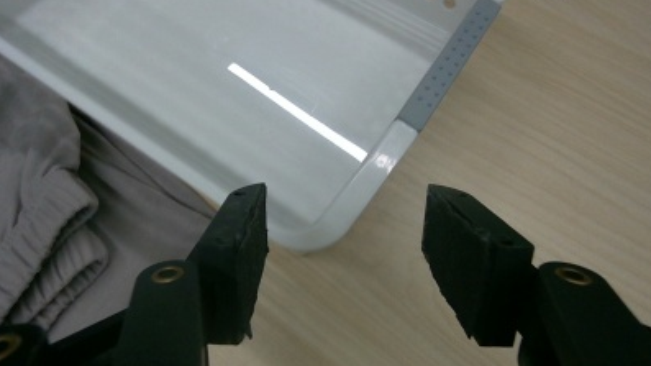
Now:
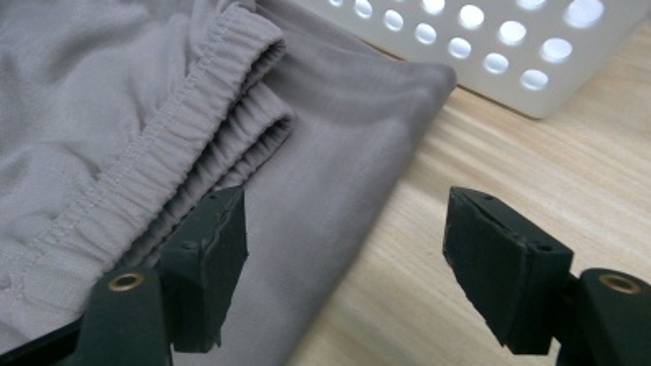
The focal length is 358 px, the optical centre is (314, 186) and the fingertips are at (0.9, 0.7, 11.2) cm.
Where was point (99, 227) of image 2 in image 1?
out of view
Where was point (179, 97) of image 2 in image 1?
[6, 246]
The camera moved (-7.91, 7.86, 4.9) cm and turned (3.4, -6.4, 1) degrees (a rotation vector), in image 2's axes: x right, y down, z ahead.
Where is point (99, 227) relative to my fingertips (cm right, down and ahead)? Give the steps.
In image 1: out of view, so can't triangulate
Estimated depth ≈ 11.9 cm
Right of the camera = (x - centre x) × depth / focal length = (99 - 314) × 11.9 / 358 = -7.1 cm
Down from the camera = (y - centre y) × depth / focal length = (227 - 186) × 11.9 / 358 = 1.4 cm
From the fingertips = (right, down, depth) - fingertips = (-7.1, 1.4, 11.9) - (0.9, 0.7, 11.2) = (-8.0, 0.7, 0.7) cm
Is that point where the fingertips would close? no
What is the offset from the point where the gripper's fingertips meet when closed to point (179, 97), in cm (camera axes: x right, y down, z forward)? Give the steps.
In image 1: (6, 246)
Lens distortion: small
Corrected for the turn = (6, 246) rotated by (-3.4, 6.4, -1) degrees = (68, 267)
Parallax in y = 267 - 97 = 170 px
Pixels from centre = 267 - 186 = 81 px
Depth = (focal length × move down - pixels from centre × move ahead) / parallax = (358 × 7.86 - 81 × 4.9) / 170 = (2813.88 - 396.9) / 170 = 2416.98 / 170 = 14.2 cm
Right of the camera = (x - centre x) × depth / focal length = (179 - 314) × 14.2 / 358 = -5.4 cm
Down from the camera = (y - centre y) × depth / focal length = (97 - 186) × 14.2 / 358 = -3.5 cm
From the fingertips = (right, down, depth) - fingertips = (-5.4, -3.5, 14.2) - (0.9, 0.7, 11.2) = (-6.3, -4.2, 3.0) cm
Is that point where the fingertips would close? no
